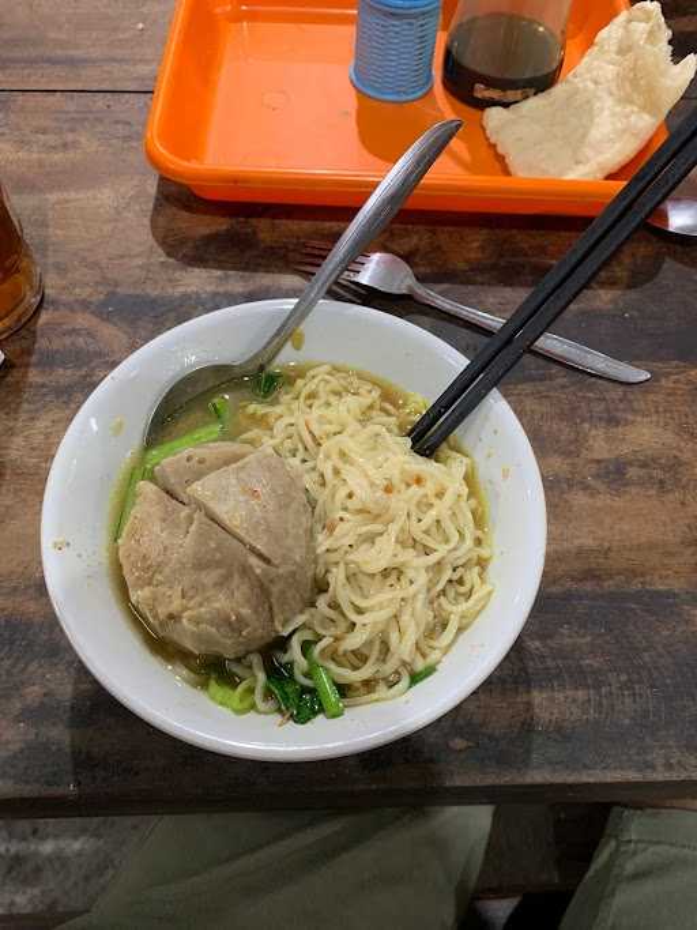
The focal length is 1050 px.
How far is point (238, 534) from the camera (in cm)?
36.7
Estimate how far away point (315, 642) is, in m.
0.385
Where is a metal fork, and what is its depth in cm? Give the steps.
Location: (407, 283)
Opposite edges: (304, 251), (647, 379)
Size in the image = √((647 - 304)² + (379 - 251)²) = 366 px
Physical size ≈ 17.7 cm
Depth = focal length · physical size / size in the image = 1050 · 17.7 / 366 = 50.8 cm
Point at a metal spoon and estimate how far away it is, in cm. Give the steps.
Location: (324, 275)
Opposite edges: (150, 444), (460, 120)
Size in the image = √((460 - 150)² + (444 - 120)²) = 448 px
Physical size ≈ 18.9 cm
Depth = focal length · physical size / size in the image = 1050 · 18.9 / 448 = 44.3 cm
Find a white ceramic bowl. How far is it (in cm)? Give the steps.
Location: (115, 443)
Opposite edges: (41, 545), (543, 512)
Size in the image = √((543 - 41)² + (545 - 512)²) = 503 px
Physical size ≈ 17.8 cm
Depth = focal length · physical size / size in the image = 1050 · 17.8 / 503 = 37.2 cm
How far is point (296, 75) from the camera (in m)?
0.615
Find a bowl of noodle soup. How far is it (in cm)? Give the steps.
Location: (365, 533)
Opposite edges: (42, 520), (545, 541)
Size in the image = √((545 - 42)² + (541 - 520)²) = 503 px
Physical size ≈ 18.9 cm
Depth = focal length · physical size / size in the image = 1050 · 18.9 / 503 = 39.5 cm
